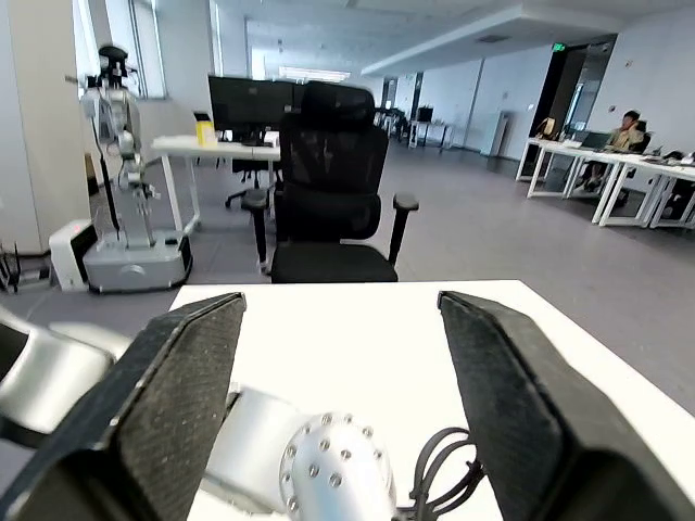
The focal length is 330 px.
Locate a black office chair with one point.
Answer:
(331, 183)

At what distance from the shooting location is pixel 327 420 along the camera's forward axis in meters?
0.181

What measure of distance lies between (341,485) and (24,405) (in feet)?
0.564

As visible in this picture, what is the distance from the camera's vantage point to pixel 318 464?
0.168 meters

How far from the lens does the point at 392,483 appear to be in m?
0.177

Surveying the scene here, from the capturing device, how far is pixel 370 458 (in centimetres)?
17.2

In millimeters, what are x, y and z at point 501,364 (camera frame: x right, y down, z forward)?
(31, 17, 65)

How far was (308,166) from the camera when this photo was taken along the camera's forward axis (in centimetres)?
137.0

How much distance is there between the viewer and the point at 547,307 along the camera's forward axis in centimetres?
65.8

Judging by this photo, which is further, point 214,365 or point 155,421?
point 214,365

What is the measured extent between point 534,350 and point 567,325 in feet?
2.194

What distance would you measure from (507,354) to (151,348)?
6.8cm

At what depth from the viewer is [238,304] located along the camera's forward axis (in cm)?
9.6

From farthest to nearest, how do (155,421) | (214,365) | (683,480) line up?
(683,480)
(214,365)
(155,421)

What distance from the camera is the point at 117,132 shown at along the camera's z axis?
1732 mm

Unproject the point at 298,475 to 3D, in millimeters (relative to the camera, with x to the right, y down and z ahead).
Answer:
(-24, 100, 169)

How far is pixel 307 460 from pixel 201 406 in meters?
0.117
